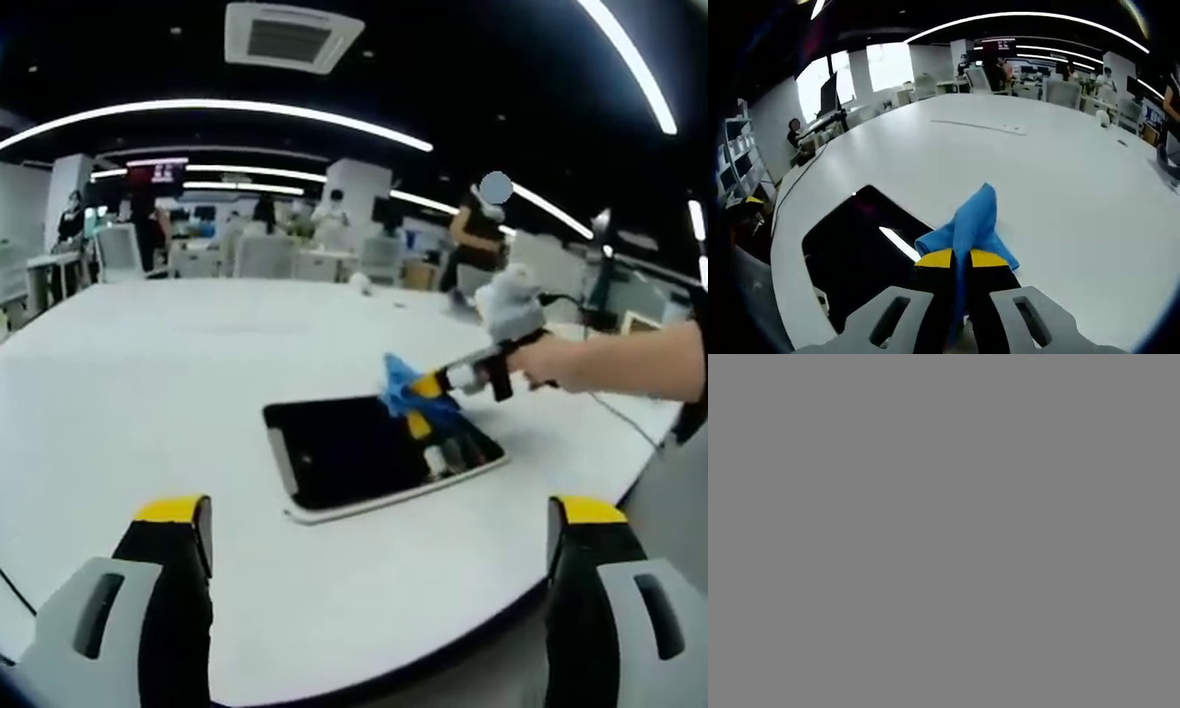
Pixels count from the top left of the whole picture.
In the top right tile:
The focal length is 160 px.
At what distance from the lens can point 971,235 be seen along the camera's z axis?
4.30 inches

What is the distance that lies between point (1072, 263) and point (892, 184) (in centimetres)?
25.7

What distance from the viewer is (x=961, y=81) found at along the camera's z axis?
3.310m

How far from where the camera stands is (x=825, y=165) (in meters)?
0.340

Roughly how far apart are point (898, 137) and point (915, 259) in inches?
13.82

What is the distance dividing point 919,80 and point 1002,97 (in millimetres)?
3108

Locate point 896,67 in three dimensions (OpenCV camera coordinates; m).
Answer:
(-1.840, -3.650, 3.811)

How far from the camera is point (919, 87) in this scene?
295.4 cm

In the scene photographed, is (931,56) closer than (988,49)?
No

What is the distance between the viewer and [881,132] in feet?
1.523

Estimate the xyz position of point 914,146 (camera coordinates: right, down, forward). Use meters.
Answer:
(-0.087, -0.075, 0.332)

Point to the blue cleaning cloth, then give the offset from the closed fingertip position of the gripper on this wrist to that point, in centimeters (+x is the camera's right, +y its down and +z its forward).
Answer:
(970, 221), offset (0.1, -2.4, -1.1)

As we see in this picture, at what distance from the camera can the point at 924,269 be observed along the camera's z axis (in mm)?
77

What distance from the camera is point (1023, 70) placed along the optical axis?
3.903 meters

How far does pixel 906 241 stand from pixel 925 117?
19.25 inches

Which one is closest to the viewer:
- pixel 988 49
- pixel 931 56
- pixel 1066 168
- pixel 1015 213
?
pixel 1015 213

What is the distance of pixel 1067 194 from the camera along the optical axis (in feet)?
0.566

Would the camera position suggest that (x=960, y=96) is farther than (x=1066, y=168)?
Yes
